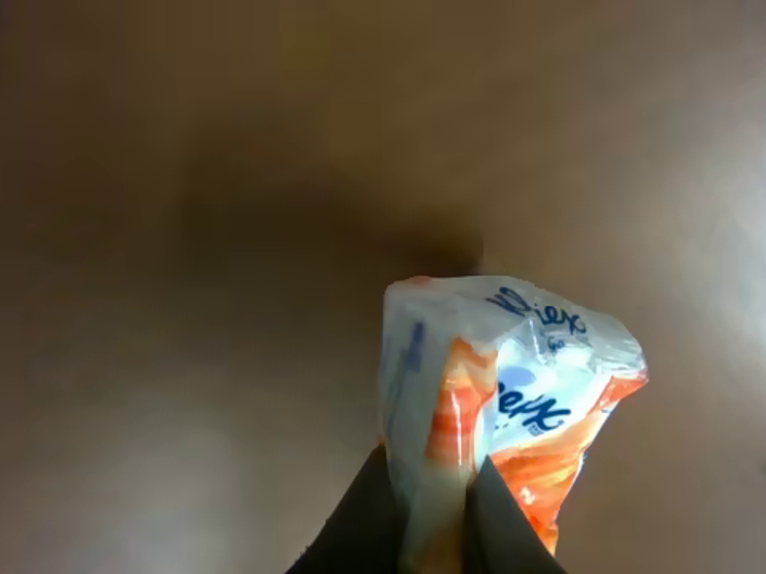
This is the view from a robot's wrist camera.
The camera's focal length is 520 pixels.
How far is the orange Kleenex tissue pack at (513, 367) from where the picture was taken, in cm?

8.9 centimeters

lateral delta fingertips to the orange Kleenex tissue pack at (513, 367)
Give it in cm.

Right 1.5 centimeters

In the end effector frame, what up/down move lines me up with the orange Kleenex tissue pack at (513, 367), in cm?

Up 2.1 centimeters

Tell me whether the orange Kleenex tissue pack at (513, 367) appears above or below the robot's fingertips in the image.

Above

